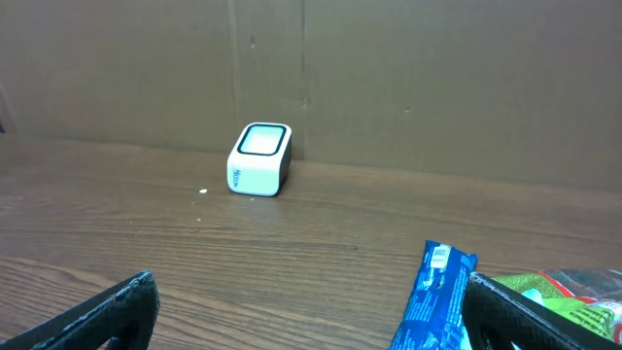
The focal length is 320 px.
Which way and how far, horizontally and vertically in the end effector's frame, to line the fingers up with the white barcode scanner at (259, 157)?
left 8.0 cm / down 11.4 cm
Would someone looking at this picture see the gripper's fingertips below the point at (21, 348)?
no
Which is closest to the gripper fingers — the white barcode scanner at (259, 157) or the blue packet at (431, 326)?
blue packet
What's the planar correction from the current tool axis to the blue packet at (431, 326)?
right 10.0 cm / down 14.9 cm
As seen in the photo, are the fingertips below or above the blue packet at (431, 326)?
above
